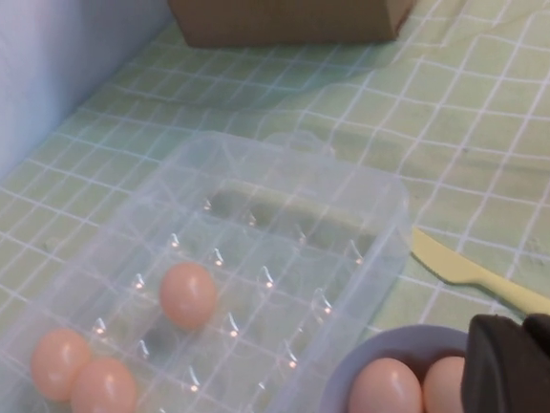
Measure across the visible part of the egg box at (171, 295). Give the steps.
Real size ≈ 27.0 cm
Opposite edges: (40, 295), (387, 295)
Apparent size = 387 − 40 = 347 px
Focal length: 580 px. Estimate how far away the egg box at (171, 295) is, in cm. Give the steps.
Depth = focal length × real size ÷ apparent size = 580 × 27.0 ÷ 347 = 45.1 cm
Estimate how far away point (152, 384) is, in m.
0.427
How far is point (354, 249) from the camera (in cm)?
45.1
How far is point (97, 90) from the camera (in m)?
0.767
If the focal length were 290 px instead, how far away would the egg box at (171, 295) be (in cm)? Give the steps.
Depth = focal length × real size ÷ apparent size = 290 × 27.0 ÷ 347 = 22.6 cm
